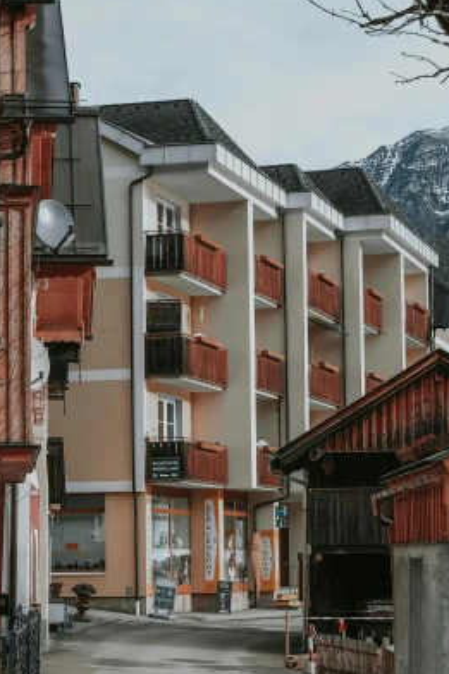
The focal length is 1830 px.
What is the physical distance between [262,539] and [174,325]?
10199 millimetres

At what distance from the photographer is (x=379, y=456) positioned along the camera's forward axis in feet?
128

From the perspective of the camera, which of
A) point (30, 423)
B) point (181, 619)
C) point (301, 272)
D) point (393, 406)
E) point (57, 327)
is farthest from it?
point (301, 272)

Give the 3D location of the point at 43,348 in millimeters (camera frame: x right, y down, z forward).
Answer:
(-3237, 201, 32857)

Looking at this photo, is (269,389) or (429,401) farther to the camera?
(269,389)

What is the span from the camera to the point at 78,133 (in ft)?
103

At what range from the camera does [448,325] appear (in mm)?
74697

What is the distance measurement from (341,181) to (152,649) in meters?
35.2

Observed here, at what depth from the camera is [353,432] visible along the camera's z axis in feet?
127

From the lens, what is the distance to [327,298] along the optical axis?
6172 centimetres

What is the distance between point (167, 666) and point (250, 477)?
74.1 ft

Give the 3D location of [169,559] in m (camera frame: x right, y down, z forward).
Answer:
(-1.57, 6.35, 52.05)

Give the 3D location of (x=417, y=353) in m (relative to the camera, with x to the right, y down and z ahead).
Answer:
(7.53, 0.64, 71.65)

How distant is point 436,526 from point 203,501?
113 feet

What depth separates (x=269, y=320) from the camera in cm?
5881

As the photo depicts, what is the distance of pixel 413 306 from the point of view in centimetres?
6997

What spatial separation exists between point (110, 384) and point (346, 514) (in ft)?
42.6

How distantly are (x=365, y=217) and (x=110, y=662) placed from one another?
3458 centimetres

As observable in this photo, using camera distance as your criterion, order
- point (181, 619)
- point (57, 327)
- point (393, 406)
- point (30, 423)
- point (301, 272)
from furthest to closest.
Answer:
point (301, 272) > point (181, 619) > point (393, 406) > point (57, 327) > point (30, 423)

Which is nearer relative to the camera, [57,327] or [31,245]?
[31,245]

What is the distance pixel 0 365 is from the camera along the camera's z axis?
23.1 meters

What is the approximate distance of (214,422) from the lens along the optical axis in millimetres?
54475

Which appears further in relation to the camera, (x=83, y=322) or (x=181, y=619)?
(x=181, y=619)
